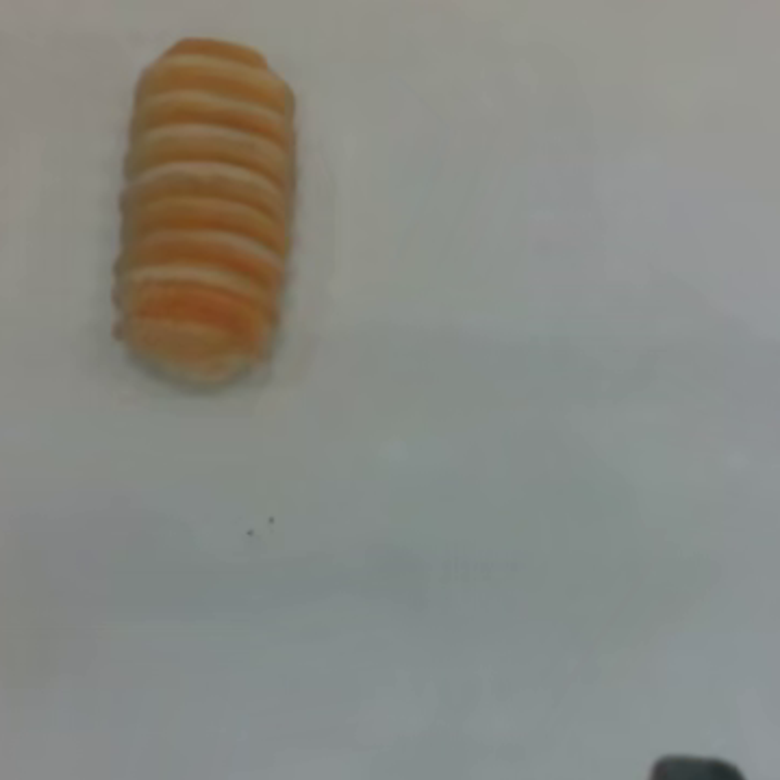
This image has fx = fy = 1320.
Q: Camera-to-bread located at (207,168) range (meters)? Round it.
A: Approximately 0.49 meters
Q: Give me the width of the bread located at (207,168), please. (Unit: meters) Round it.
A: Approximately 0.06 meters
